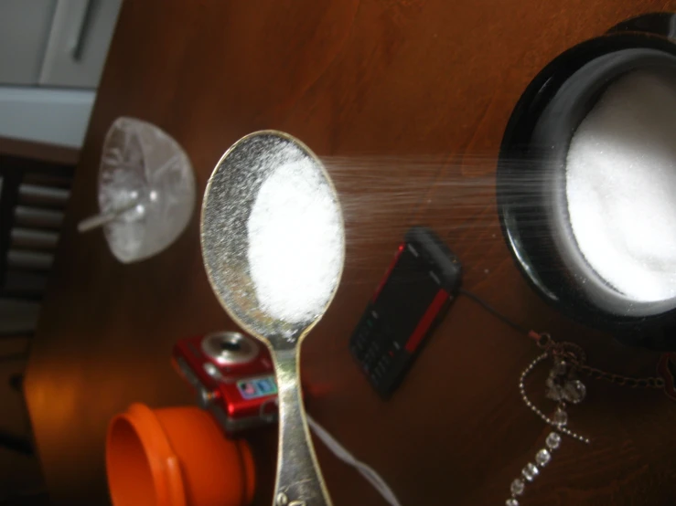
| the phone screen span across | 30 mm |
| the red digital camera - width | 76 mm |
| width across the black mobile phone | 40 mm |
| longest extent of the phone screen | 50 mm |
